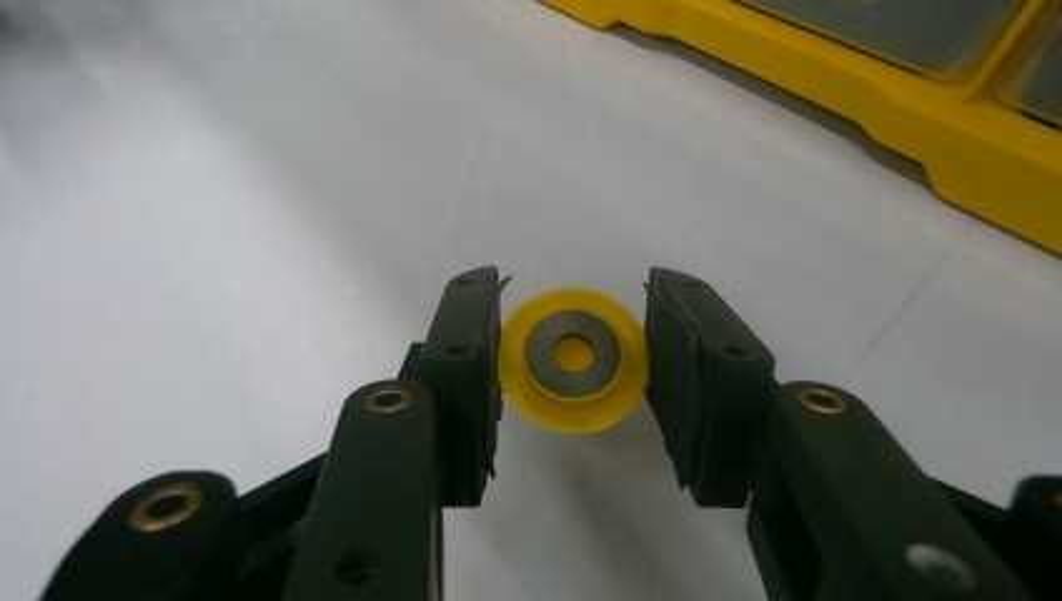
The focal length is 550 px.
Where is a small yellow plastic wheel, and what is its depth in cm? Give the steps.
Position in the image: (572, 364)
Endpoints: (573, 289), (573, 431)
Size in the image = 431 - 289 = 142 px
True size: about 2.3 cm
Depth = focal length * true size / size in the image = 550 * 2.3 / 142 = 8.9 cm
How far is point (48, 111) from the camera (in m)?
0.215
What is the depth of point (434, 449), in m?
0.062
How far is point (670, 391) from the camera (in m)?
0.086
